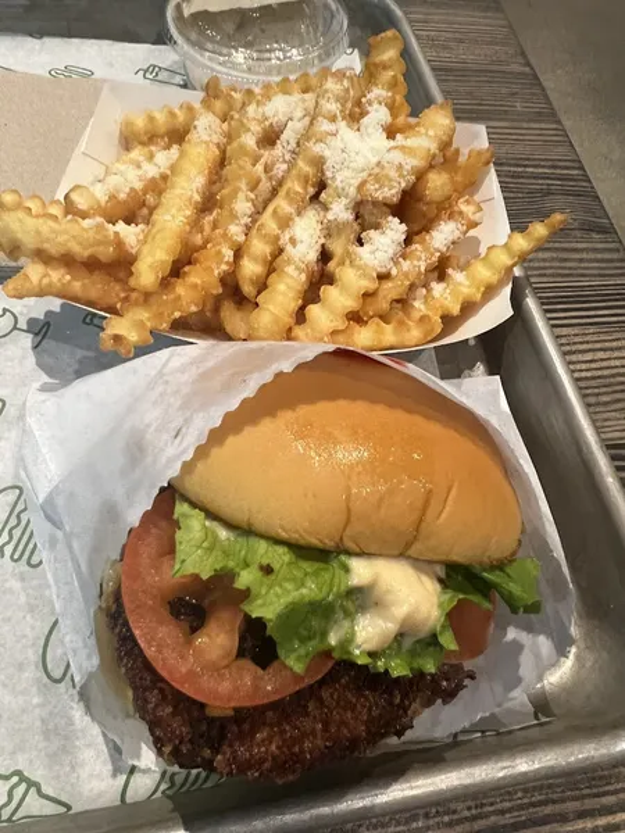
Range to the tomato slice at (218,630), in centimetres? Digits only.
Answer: 33.3
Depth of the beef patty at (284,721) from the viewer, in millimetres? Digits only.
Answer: 334
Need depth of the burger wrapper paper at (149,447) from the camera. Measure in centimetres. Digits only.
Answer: 33.3
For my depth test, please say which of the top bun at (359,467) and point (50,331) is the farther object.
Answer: point (50,331)
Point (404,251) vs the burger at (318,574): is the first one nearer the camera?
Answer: no
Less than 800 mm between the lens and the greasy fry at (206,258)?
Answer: yes
